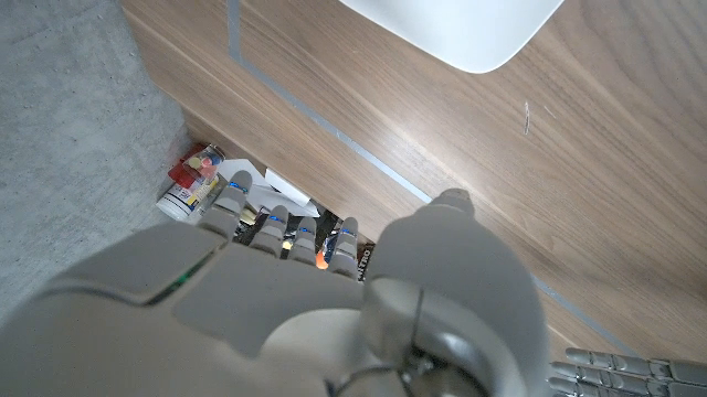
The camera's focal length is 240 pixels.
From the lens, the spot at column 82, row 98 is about 465 millimeters away.
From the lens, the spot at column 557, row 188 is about 314 millimeters away.
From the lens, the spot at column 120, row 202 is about 723 millimeters away.
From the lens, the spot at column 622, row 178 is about 272 millimeters away.
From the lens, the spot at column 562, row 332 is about 573 millimeters away.
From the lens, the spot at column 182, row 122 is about 769 millimeters away.
